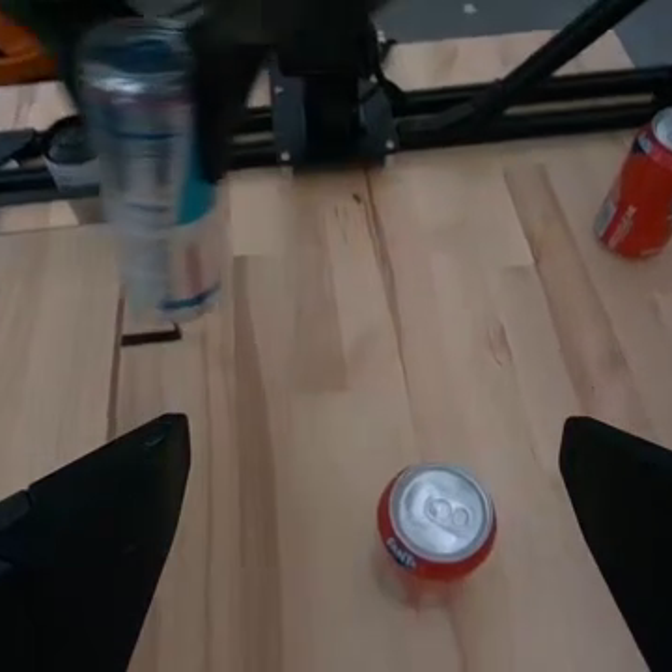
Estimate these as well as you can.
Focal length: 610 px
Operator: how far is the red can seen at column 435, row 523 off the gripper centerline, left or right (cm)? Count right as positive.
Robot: 4.7
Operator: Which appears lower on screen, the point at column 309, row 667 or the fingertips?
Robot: the point at column 309, row 667
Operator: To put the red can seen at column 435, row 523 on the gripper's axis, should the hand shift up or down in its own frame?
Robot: down
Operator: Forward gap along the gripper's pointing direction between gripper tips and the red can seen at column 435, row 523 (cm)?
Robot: 17.1
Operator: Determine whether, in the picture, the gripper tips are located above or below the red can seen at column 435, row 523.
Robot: above
